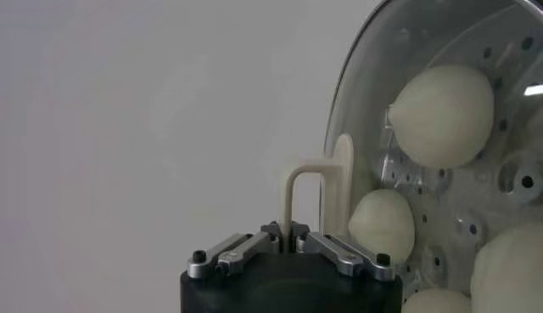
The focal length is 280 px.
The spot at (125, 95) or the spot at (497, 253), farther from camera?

The spot at (125, 95)

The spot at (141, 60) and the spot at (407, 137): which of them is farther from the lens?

The spot at (141, 60)

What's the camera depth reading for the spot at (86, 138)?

43.6 cm

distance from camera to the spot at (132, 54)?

42.5 cm

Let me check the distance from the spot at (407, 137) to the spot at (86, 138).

45.6 cm

